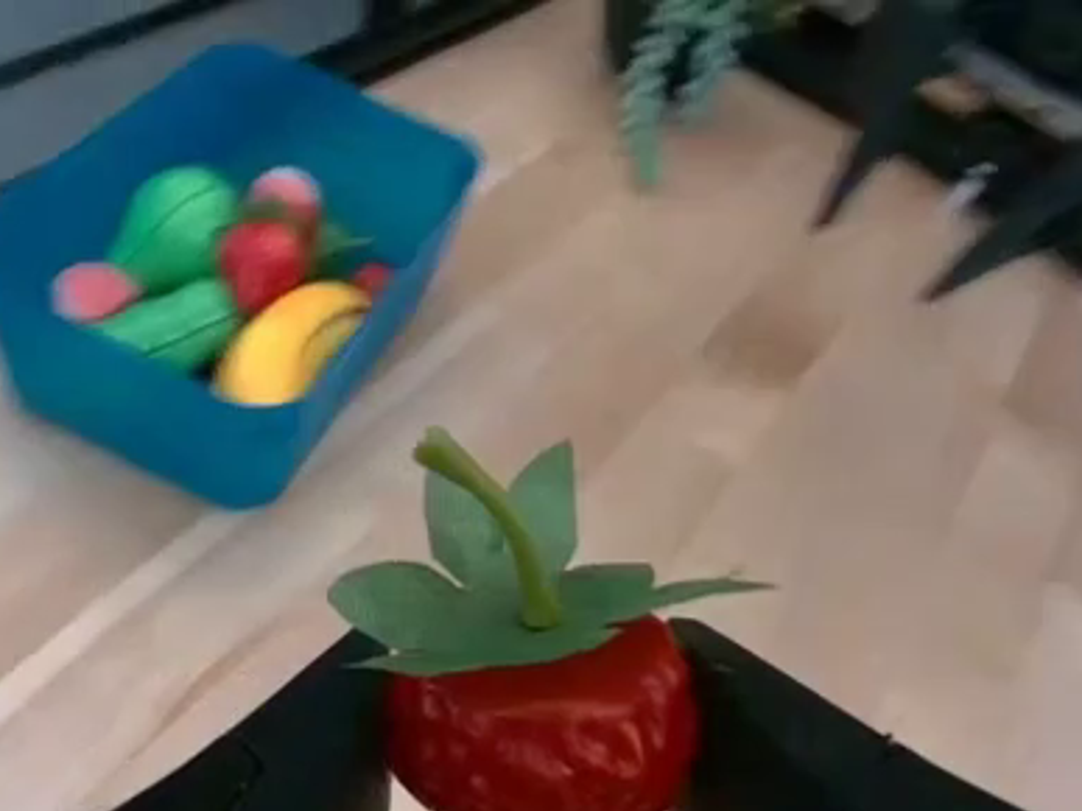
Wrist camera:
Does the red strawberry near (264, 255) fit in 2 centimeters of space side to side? Nope
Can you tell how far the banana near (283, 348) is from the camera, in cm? 33.0 centimeters
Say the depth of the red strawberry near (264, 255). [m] 0.336 meters
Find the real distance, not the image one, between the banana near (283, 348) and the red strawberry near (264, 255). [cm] 3.7 centimeters
